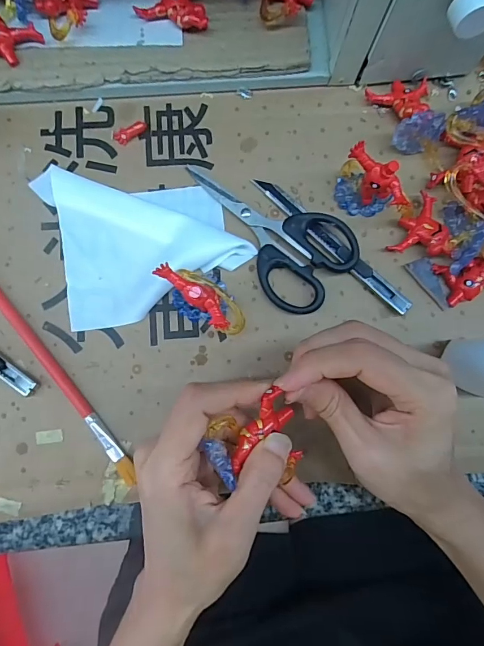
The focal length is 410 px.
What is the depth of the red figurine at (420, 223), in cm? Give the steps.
Edges: (385, 248), (453, 248)
True size parallel to the image plane ≈ 4.6 cm
Size in the image = 453 - 385 = 68 px
Depth = focal length * true size / size in the image = 410 * 4.6 / 68 = 27.7 cm
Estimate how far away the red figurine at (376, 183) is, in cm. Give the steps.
Edges: (341, 168), (411, 209)
True size parallel to the image plane ≈ 5.2 cm
Size in the image = sqrt((411 - 341)^2 + (209 - 168)^2) = 81 px
Depth = focal length * true size / size in the image = 410 * 5.2 / 81 = 26.3 cm
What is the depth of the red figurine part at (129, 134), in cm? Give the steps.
Edges: (115, 141), (145, 123)
True size parallel to the image plane ≈ 2.5 cm
Size in the image = sqrt((145 - 115)^2 + (141 - 123)^2) = 35 px
Depth = focal length * true size / size in the image = 410 * 2.5 / 35 = 29.3 cm
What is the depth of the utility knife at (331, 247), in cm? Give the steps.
Edges: (261, 180), (407, 311)
True size parallel to the image plane ≈ 13.2 cm
Size in the image = sqrt((407 - 261)^2 + (311 - 180)^2) = 196 px
Depth = focal length * true size / size in the image = 410 * 13.2 / 196 = 27.6 cm
